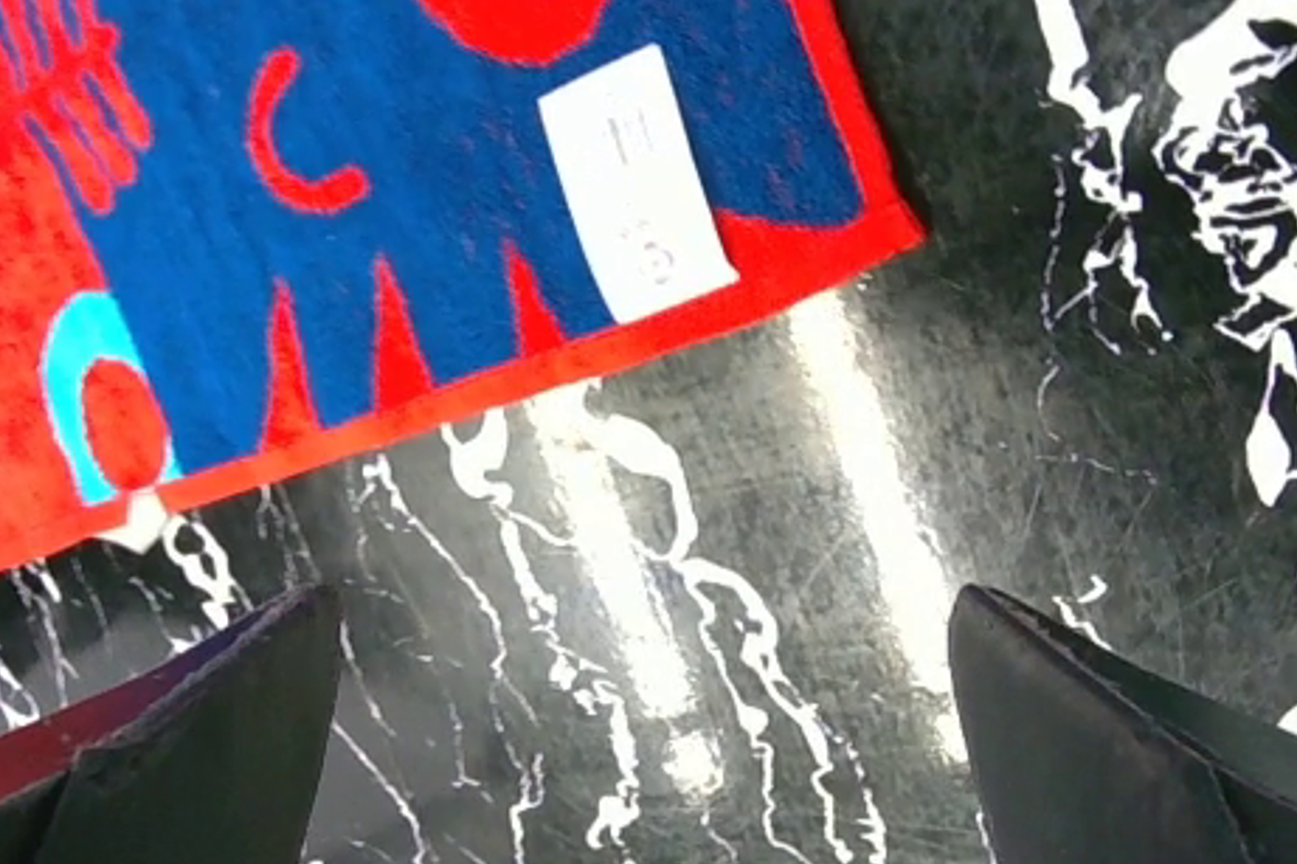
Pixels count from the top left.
the white label longest dimension = 50 millimeters
